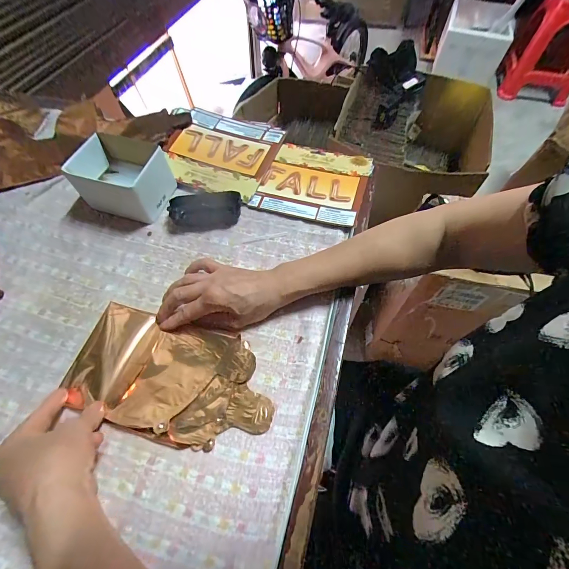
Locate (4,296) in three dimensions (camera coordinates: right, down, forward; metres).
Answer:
(-0.386, 0.016, 0.423)

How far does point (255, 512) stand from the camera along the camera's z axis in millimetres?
299

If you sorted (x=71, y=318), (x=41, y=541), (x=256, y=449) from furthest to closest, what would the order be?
(x=71, y=318) → (x=256, y=449) → (x=41, y=541)

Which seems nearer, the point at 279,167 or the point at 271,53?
the point at 279,167

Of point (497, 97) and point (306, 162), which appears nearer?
point (306, 162)

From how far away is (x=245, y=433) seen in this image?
0.34m

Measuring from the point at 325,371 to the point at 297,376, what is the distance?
0.04 metres

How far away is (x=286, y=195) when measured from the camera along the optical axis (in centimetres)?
50.5

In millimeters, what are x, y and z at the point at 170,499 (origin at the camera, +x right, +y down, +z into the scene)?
(-114, 216, 308)

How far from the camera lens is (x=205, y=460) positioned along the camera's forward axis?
1.068 feet

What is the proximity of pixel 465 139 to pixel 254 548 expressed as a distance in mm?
1382

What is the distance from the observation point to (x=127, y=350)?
0.39 m

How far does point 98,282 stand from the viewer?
0.44m

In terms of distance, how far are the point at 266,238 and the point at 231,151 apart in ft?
0.62

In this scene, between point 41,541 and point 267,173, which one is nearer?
point 41,541

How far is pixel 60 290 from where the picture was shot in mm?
429

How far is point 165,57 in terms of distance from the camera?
57.99 inches

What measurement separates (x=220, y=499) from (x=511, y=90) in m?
2.83

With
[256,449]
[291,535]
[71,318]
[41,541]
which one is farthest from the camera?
[71,318]

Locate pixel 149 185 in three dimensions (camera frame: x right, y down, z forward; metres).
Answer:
(-0.202, -0.148, 0.459)

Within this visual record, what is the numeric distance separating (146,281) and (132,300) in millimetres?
33

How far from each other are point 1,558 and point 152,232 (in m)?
0.39

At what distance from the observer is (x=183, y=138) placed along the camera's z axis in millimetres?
549
